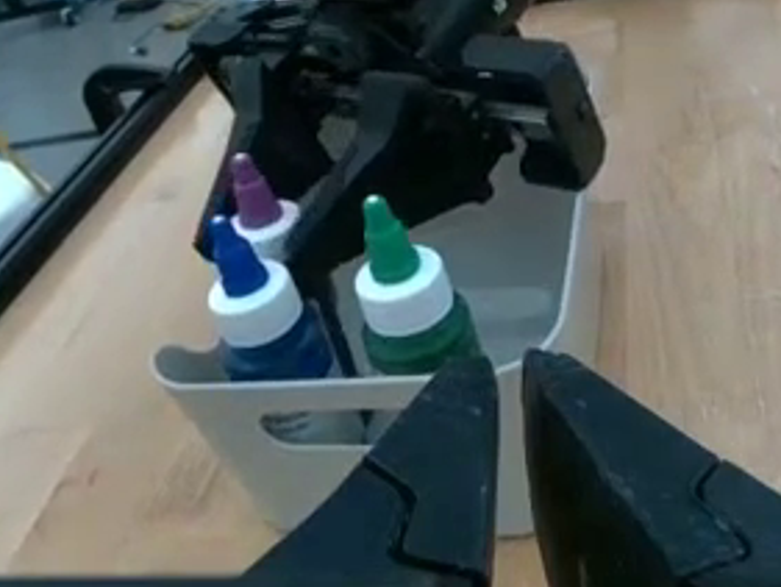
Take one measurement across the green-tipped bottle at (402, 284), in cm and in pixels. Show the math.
Physical size ≈ 2.7 cm
Endpoints: (359, 299), (446, 270)
Size in the image = √((446 − 359)² + (299 − 270)²) = 92 px
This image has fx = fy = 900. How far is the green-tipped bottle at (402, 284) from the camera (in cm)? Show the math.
Distance = focal length × physical size ÷ size in the image = 900 × 2.7 ÷ 92 = 26.4 cm
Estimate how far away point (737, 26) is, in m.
0.596
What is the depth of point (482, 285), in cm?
42.9
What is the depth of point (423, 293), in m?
0.262
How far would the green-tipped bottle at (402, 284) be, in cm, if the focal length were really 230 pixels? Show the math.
Distance = focal length × physical size ÷ size in the image = 230 × 2.7 ÷ 92 = 6.8 cm
